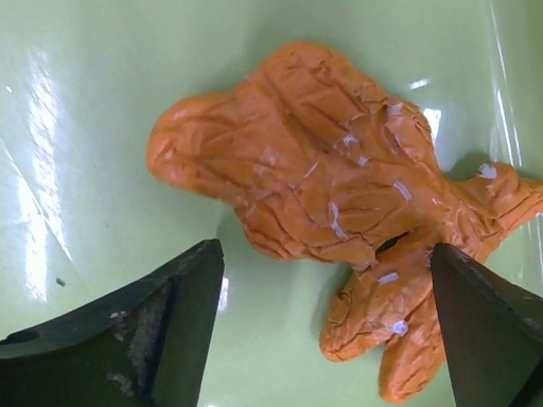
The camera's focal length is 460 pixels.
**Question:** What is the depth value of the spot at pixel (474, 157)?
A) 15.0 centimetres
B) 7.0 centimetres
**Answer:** A) 15.0 centimetres

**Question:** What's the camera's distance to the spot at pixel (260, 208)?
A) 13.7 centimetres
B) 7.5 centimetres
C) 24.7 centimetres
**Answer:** A) 13.7 centimetres

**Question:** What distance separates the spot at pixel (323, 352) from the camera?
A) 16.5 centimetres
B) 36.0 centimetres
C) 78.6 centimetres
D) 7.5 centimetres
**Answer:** A) 16.5 centimetres

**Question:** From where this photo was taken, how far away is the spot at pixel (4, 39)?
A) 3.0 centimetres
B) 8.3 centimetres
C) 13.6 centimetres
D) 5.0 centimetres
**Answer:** C) 13.6 centimetres

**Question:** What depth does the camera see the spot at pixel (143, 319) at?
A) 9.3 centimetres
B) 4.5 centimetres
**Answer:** A) 9.3 centimetres

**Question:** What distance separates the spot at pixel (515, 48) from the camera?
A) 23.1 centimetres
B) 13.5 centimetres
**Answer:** B) 13.5 centimetres

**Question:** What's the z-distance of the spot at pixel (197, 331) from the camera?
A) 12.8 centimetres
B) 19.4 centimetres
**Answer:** A) 12.8 centimetres

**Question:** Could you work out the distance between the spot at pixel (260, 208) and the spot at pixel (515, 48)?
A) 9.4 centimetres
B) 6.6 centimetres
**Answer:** A) 9.4 centimetres

